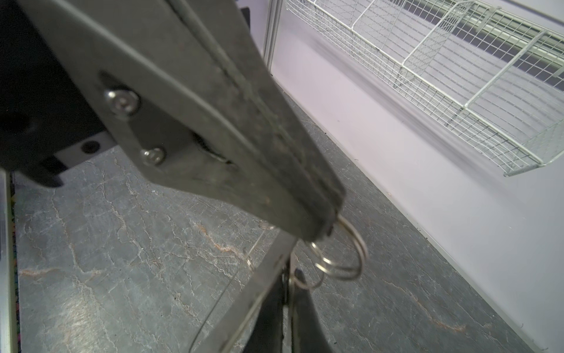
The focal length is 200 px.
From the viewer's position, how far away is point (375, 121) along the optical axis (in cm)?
54.7

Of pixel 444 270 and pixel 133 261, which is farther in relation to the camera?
pixel 444 270

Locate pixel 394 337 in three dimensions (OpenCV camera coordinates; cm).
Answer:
(20.5, 28.6, 36.5)

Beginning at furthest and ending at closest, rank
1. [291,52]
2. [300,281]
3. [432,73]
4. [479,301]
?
1. [291,52]
2. [479,301]
3. [432,73]
4. [300,281]

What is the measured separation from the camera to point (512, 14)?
0.994 ft

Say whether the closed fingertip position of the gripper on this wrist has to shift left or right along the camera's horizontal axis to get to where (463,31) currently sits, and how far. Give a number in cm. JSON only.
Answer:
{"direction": "right", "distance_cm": 31.5}

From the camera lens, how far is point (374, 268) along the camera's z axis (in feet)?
1.425

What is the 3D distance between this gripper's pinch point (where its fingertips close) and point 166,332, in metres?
0.318

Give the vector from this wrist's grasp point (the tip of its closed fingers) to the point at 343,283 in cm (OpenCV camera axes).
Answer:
(12.1, 16.0, 30.4)

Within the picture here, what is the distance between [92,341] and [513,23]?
0.756m

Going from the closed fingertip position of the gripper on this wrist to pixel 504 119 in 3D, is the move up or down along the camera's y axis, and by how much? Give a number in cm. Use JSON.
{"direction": "up", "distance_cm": 13.7}

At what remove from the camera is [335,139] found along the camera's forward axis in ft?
2.152

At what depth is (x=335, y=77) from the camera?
0.600 meters

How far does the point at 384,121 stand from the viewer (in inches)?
20.78

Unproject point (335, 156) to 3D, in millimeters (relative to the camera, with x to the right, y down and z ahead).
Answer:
(161, -43, 613)

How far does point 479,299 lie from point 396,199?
0.854ft

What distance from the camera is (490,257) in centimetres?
43.6

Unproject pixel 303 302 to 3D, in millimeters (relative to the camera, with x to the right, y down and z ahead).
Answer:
(7, 46, 75)

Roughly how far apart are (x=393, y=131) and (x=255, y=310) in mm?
495

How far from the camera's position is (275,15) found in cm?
69.6

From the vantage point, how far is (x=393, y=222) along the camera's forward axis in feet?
1.708

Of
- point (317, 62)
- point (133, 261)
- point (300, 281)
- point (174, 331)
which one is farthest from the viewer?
point (317, 62)

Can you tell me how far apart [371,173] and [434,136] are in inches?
7.22

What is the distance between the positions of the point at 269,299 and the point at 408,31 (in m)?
0.548

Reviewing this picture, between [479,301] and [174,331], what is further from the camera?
[479,301]

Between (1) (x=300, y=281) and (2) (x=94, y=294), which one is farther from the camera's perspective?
(2) (x=94, y=294)

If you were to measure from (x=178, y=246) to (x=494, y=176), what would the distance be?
62.8 centimetres
